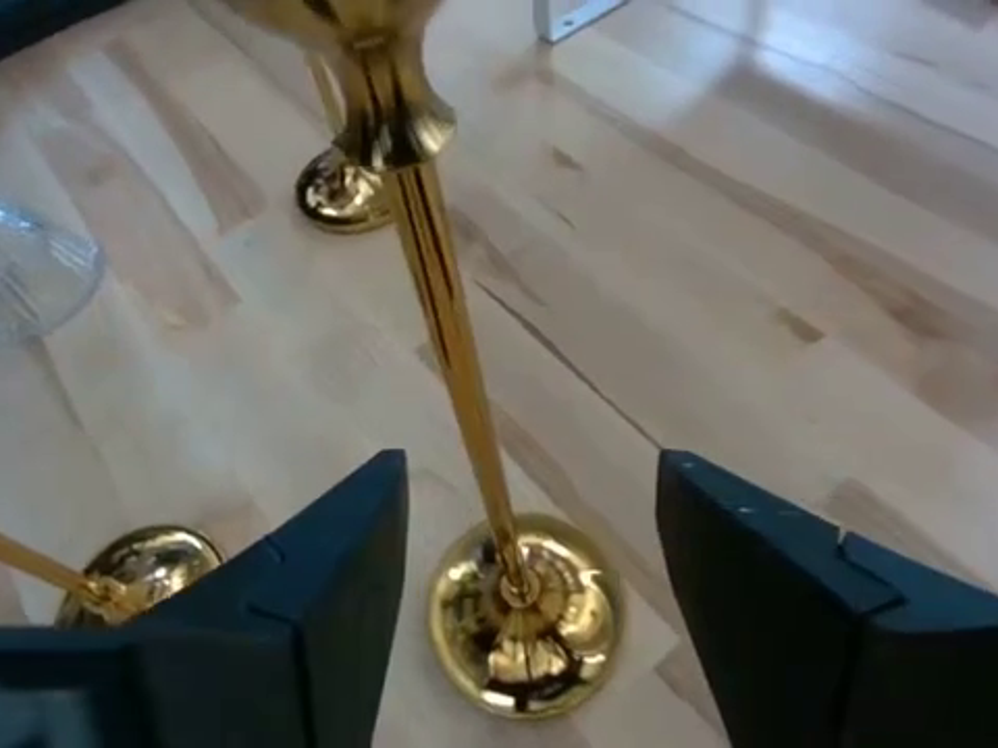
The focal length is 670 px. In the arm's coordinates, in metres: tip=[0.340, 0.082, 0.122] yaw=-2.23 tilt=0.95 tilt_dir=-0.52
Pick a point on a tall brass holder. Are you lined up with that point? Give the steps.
Tall brass holder: at (524, 584)
Spot straight below the gripper: (589, 646)
Gap right in the picture ≈ -0.018 m
Gap up in the picture ≈ 0.015 m
Picture right, in the arm's axes = (cos(yaw), sin(yaw)) = (cos(-2.23), sin(-2.23)) = (-0.612, -0.790)
Picture up, in the arm's axes = (-sin(yaw), cos(yaw)) = (0.790, -0.612)
Move = gap right × picture right + gap up × picture up = -0.018 × (-0.612, -0.790) + 0.015 × (0.790, -0.612) = (0.023, 0.005) m
Goal = tip + move = (0.340, 0.082) + (0.023, 0.005) = (0.363, 0.087) m
Length of the move = √(0.023² + 0.005²) = 0.024 m
Lined up (within 0.02 m)? 0.024 ≥ 0.02, so no
